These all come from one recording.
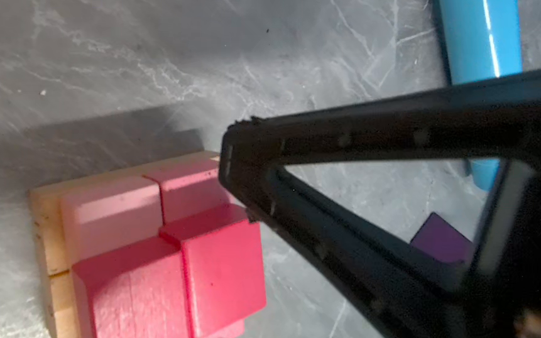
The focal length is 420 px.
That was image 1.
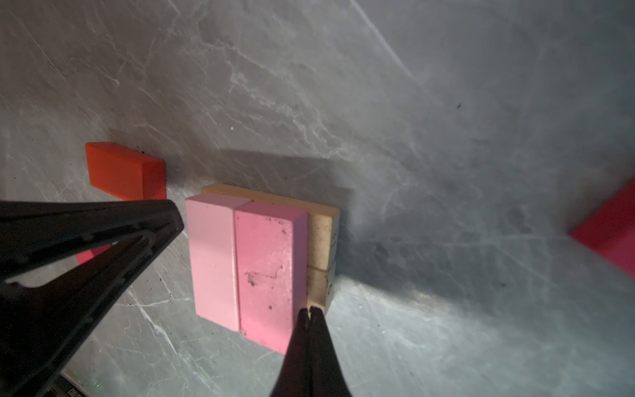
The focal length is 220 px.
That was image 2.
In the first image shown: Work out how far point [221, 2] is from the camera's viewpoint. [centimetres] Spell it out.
Eighteen centimetres

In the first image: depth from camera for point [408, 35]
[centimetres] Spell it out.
Twenty-seven centimetres

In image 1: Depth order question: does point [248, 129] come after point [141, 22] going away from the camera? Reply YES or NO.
NO

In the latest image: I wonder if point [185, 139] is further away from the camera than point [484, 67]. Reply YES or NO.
YES

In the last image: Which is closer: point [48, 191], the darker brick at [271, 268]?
The darker brick at [271, 268]

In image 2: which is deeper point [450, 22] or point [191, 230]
Point [191, 230]

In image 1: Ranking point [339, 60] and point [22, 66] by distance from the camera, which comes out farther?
Point [339, 60]

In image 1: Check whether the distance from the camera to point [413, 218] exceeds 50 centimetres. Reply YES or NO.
NO

